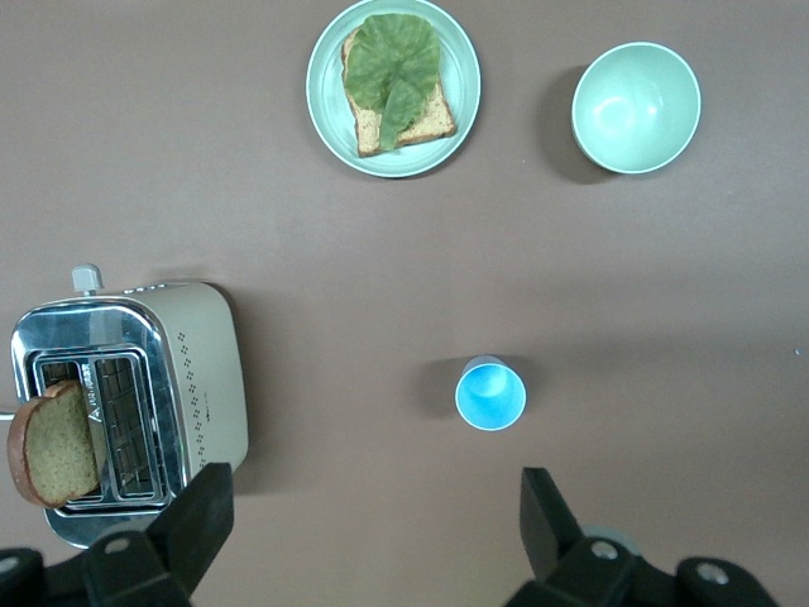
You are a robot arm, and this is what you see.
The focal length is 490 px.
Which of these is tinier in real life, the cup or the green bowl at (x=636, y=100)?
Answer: cup
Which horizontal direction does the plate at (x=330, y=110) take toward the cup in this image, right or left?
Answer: right
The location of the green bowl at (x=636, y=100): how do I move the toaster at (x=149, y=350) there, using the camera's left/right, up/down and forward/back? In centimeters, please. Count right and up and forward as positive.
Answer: +49.9, +27.7, +10.9
